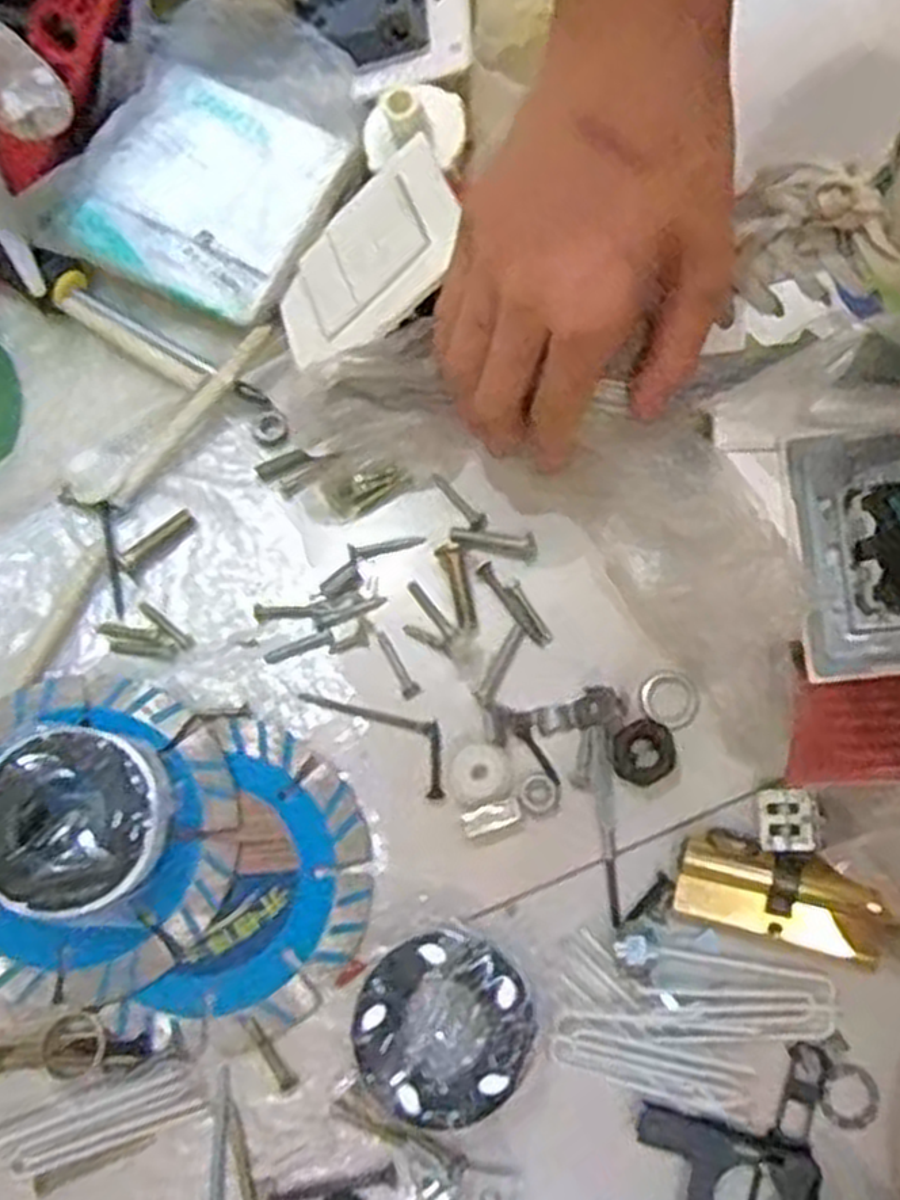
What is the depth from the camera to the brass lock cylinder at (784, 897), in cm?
36.2
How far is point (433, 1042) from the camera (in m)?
0.334
